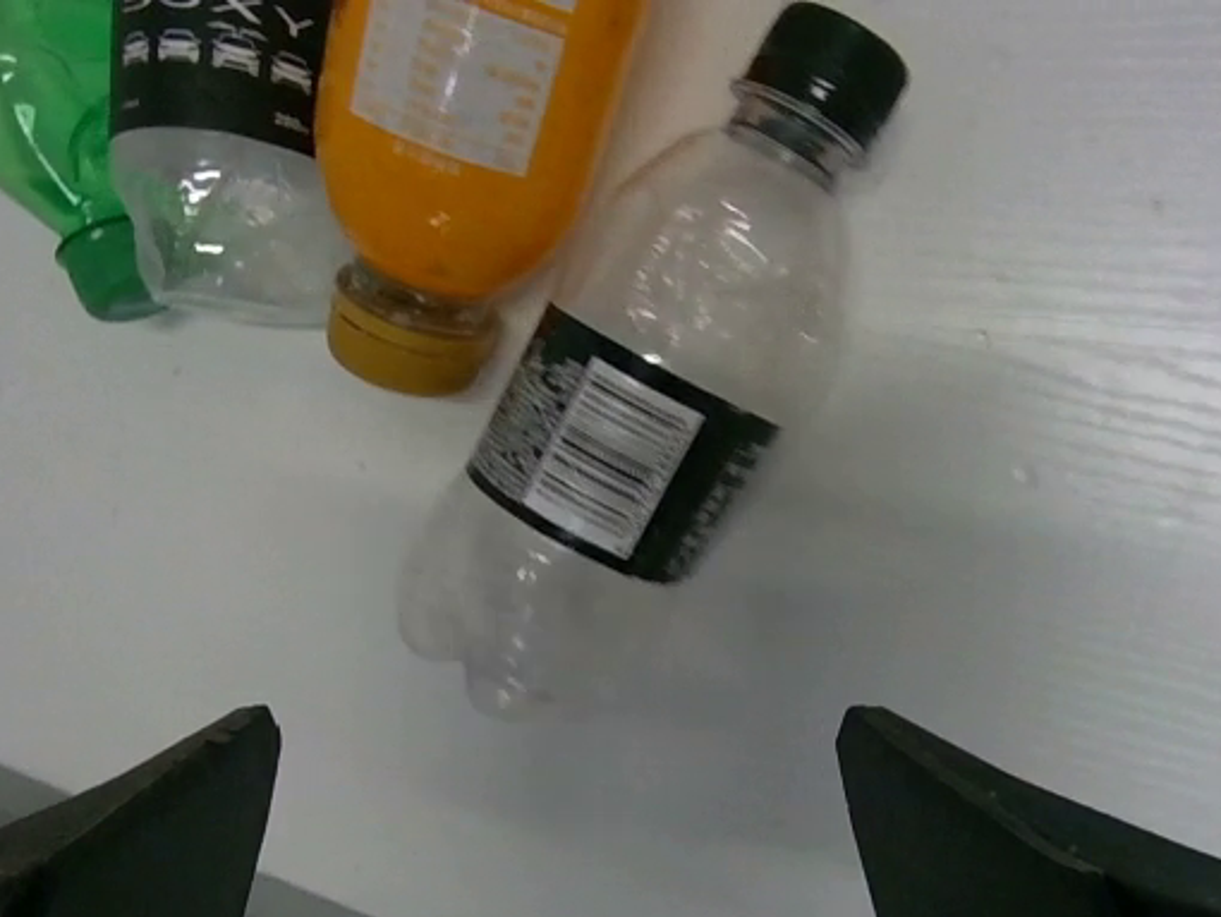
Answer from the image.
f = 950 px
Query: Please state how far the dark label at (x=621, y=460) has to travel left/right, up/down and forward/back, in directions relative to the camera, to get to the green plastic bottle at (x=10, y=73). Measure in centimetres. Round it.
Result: left by 16 cm, then up by 12 cm, then forward by 7 cm
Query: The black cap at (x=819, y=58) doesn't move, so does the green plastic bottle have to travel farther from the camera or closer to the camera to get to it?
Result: closer
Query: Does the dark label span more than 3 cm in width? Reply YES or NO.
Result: YES
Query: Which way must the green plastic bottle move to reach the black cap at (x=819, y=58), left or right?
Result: right
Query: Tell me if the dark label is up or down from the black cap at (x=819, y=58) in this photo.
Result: down
